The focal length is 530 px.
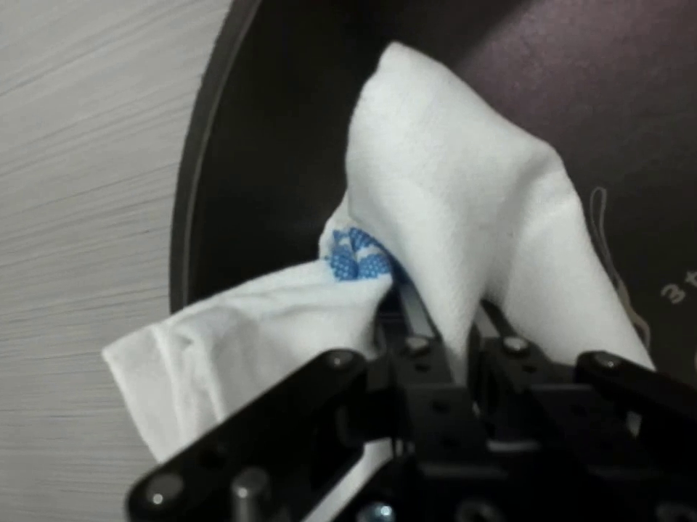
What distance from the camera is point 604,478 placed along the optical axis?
0.269 ft

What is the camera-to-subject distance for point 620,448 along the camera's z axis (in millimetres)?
90

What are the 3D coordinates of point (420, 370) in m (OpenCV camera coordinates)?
(0.016, 0.024, 0.119)

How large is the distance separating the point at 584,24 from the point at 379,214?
0.240ft

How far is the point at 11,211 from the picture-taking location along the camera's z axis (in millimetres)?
251

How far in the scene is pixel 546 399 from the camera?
0.339ft

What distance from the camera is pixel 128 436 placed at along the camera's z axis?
0.26 meters

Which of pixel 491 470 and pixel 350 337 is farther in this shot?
pixel 350 337

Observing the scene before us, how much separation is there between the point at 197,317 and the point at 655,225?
0.14 metres

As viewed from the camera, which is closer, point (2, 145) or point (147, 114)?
point (147, 114)

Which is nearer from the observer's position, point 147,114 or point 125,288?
point 147,114

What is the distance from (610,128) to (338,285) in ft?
0.29

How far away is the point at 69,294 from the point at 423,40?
199mm

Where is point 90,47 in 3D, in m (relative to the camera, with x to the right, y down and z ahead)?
(-0.102, -0.085, 0.209)

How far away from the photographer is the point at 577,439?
9.2 cm

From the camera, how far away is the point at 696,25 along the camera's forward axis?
0.439 ft

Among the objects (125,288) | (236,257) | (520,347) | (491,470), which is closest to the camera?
(491,470)

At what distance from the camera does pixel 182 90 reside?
198 millimetres

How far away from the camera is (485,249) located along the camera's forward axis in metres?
0.15

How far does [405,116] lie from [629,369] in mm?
82

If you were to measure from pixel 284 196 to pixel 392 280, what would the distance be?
0.147ft

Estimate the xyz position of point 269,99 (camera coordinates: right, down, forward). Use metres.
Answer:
(-0.022, -0.045, 0.147)

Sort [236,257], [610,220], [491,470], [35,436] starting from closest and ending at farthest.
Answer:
[491,470] < [610,220] < [236,257] < [35,436]
